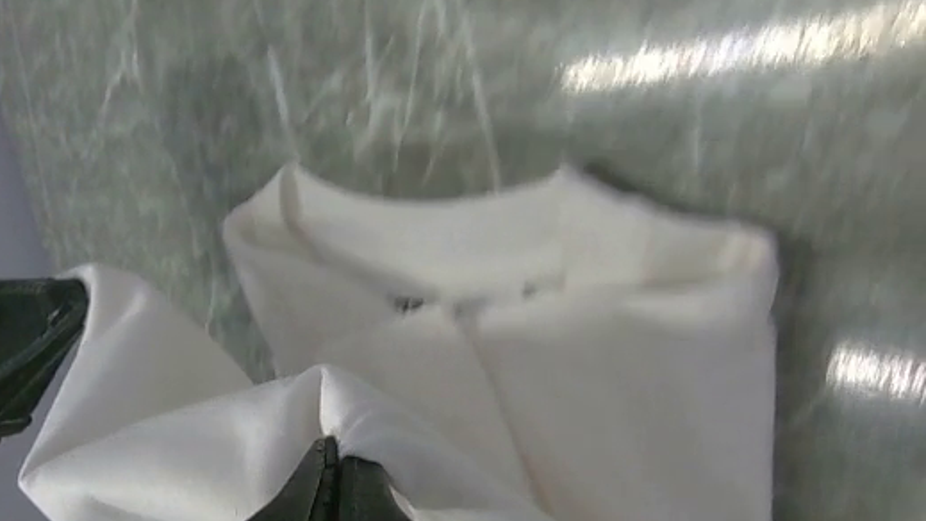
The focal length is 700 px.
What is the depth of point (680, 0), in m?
0.161
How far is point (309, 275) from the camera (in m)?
0.304
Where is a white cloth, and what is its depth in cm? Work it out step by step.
Location: (562, 414)
Opposite edges: (81, 346), (772, 414)
Span in the image = sqrt((772 - 81)**2 + (414 - 346)**2) = 694 px
Real span ~ 21.5 cm
Distance = focal length * real span / span in the image = 700 * 21.5 / 694 = 21.7 cm
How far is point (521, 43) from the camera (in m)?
0.197
